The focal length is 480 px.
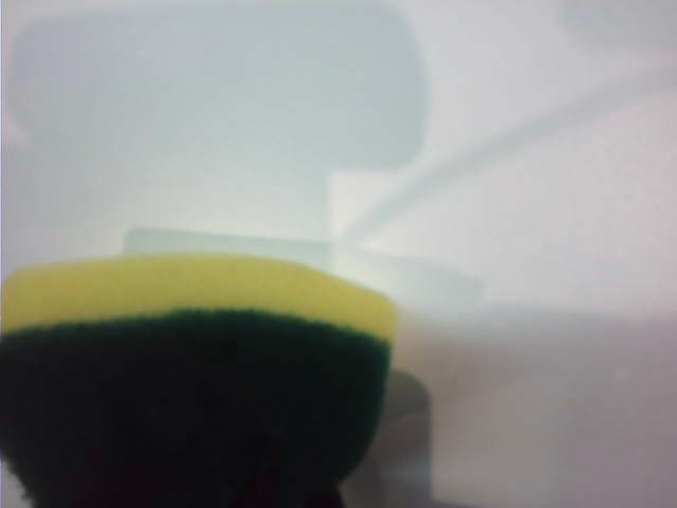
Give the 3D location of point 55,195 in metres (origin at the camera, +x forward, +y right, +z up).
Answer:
(0.112, -0.067, 0.013)

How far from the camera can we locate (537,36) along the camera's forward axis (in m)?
0.083

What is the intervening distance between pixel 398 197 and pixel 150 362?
6.9 centimetres

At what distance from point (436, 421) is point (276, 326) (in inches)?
1.58

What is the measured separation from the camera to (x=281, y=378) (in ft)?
0.354

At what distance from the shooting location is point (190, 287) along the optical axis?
112 millimetres

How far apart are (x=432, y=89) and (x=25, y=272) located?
105 millimetres

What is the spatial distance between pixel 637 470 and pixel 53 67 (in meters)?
0.148

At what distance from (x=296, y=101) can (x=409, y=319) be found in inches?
1.95

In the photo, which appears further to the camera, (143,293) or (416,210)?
(143,293)

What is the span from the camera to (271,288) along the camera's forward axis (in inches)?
4.28

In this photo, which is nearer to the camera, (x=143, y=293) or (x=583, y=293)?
(x=583, y=293)

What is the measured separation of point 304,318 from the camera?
10.7 centimetres

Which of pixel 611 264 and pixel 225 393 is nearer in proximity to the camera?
pixel 611 264

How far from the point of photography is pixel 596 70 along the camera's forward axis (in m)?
0.082

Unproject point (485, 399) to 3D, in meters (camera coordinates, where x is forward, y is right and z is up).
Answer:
(0.100, 0.029, -0.030)

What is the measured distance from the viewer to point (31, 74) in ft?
0.349

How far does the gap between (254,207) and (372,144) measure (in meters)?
0.028

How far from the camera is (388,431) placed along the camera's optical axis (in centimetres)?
10.7

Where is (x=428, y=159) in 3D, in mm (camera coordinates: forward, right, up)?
(92, 16, 18)

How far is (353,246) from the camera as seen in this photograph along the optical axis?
99 millimetres
